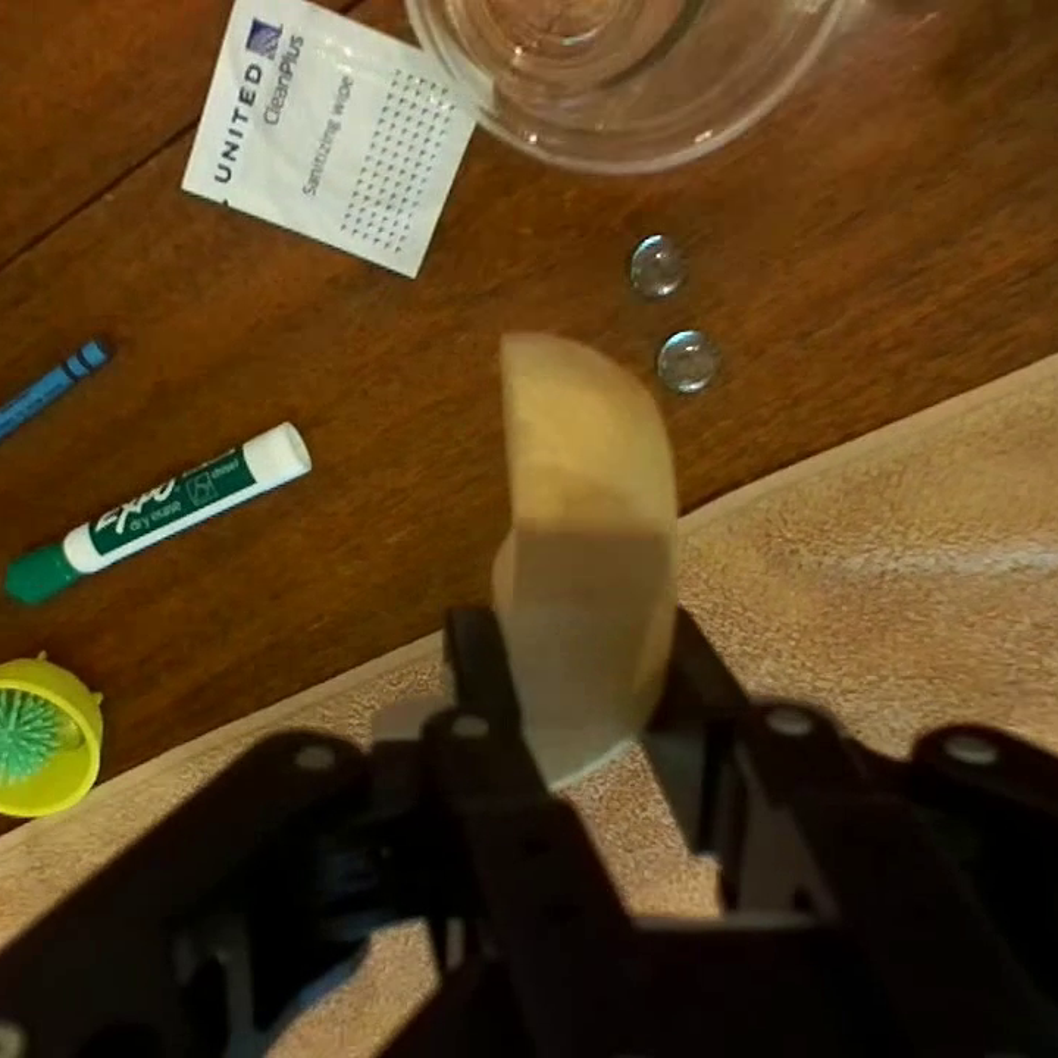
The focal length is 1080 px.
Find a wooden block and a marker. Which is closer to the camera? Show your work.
Wooden block: pixel (588, 551), depth ≈ 15.3 cm
Marker: pixel (157, 513), depth ≈ 37.5 cm
Comparison: 15.3 < 37.5
Closer: wooden block
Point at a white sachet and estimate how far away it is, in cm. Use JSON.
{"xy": [312, 149], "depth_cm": 33.9}
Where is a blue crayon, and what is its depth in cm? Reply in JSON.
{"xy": [21, 407], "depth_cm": 37.0}
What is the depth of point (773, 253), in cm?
34.8
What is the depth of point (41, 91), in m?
0.34
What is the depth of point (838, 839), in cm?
9.8
